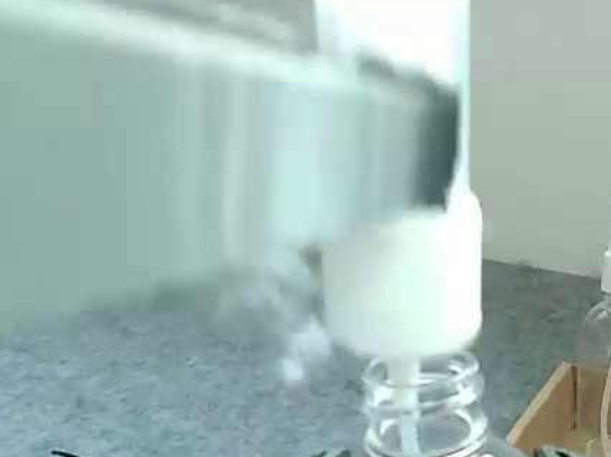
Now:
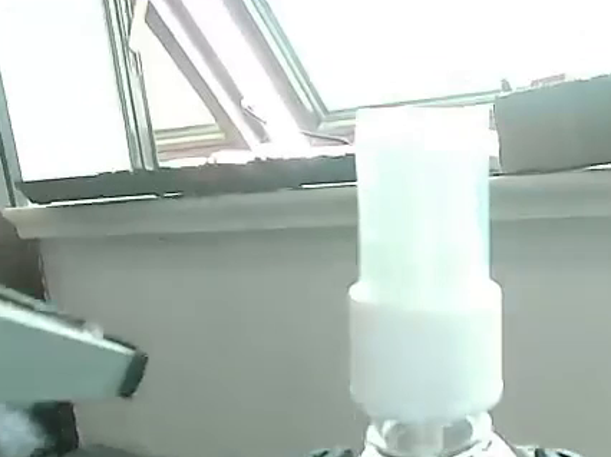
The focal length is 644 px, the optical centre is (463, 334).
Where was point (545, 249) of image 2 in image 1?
out of view
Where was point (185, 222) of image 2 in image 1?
out of view
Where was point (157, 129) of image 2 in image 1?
out of view
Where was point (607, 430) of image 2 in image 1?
out of view
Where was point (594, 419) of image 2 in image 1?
out of view
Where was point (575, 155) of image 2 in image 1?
out of view
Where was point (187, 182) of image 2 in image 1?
out of view
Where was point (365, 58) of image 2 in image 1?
out of view
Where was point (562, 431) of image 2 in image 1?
out of view
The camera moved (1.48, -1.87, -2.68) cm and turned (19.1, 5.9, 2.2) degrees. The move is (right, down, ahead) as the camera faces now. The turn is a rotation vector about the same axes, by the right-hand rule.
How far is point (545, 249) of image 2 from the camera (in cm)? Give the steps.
Same point in image 1: out of view, so can't triangulate
Depth by eye ≈ 46.4 cm
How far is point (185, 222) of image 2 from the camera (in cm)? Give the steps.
Same point in image 1: out of view, so can't triangulate
Depth by eye ≈ 56.2 cm
